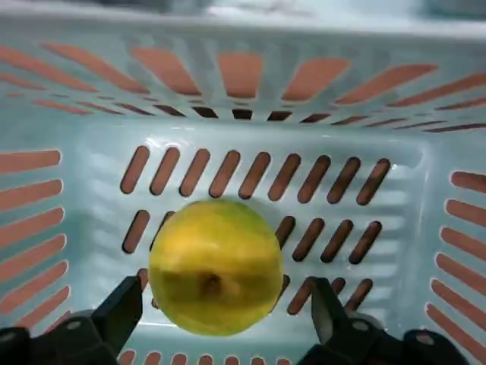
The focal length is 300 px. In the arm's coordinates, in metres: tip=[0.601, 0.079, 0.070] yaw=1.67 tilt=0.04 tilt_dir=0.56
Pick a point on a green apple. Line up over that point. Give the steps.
Green apple: pixel (216, 268)
Spot straight below the gripper: (228, 280)
Error right in the picture ≈ -0.006 m
Error up in the picture ≈ 0.007 m
Picture right, in the arm's axes = (cos(yaw), sin(yaw)) = (cos(1.67), sin(1.67)) = (-0.099, 0.995)
Picture up, in the arm's axes = (-sin(yaw), cos(yaw)) = (-0.995, -0.099)
Move = error right · picture right + error up · picture up = -0.006 · (-0.099, 0.995) + 0.007 · (-0.995, -0.099) = (-0.006, -0.007) m
Target = tip + move = (0.601, 0.079) + (-0.006, -0.007) = (0.595, 0.072) m
Length of the move = √((-0.006)² + (-0.007)²) = 0.009 m
Already lined up (within 0.02 m)? 0.009 < 0.02, so yes
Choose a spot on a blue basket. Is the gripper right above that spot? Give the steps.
Blue basket: pixel (425, 164)
Spot straight below the gripper: (228, 280)
Error right in the picture ≈ 0.139 m
Error up in the picture ≈ 0.056 m
Picture right, in the arm's axes = (cos(yaw), sin(yaw)) = (cos(1.67), sin(1.67)) = (-0.099, 0.995)
Picture up, in the arm's axes = (-sin(yaw), cos(yaw)) = (-0.995, -0.099)
Move = error right · picture right + error up · picture up = 0.139 · (-0.099, 0.995) + 0.056 · (-0.995, -0.099) = (-0.069, 0.133) m
Target = tip + move = (0.601, 0.079) + (-0.069, 0.133) = (0.532, 0.212) m
Length of the move = √((-0.069)² + 0.133²) = 0.150 m
Lined up (within 0.02 m)? 0.150 ≥ 0.02, so no
